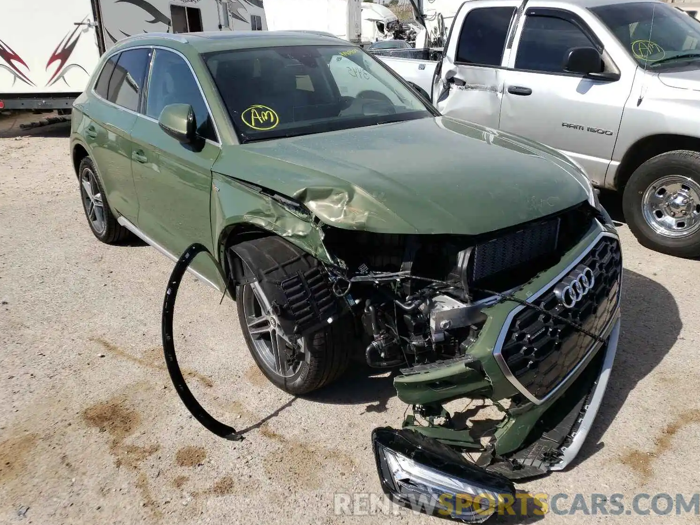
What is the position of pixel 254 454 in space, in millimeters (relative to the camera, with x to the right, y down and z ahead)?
(-465, 936, 2826)

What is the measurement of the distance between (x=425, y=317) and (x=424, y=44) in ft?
42.9

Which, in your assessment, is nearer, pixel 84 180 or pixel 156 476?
pixel 156 476

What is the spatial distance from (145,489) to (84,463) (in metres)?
0.40

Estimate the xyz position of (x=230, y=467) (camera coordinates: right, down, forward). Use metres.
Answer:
(-0.57, 0.97, 2.74)

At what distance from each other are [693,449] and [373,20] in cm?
2714

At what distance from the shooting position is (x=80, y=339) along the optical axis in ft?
12.9

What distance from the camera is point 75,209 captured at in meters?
6.78

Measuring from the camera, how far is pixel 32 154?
1007 cm

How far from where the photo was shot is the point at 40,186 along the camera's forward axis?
7.84 metres

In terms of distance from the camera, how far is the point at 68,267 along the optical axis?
510cm

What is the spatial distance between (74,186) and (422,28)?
1313 cm

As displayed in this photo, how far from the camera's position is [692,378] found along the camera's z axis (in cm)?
325

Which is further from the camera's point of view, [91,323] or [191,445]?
[91,323]

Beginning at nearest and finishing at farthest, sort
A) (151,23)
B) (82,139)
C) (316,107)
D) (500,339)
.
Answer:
(500,339)
(316,107)
(82,139)
(151,23)

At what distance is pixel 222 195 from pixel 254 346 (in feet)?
2.85

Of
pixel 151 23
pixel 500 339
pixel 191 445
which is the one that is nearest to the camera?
pixel 500 339

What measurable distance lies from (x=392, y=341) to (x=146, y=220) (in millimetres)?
2433

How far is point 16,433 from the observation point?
3.03 metres

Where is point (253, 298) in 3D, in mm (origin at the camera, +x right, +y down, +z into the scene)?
(-537, 200, 3219)

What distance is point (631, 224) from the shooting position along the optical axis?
16.4ft

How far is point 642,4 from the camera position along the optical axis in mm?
5519

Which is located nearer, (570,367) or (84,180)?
(570,367)
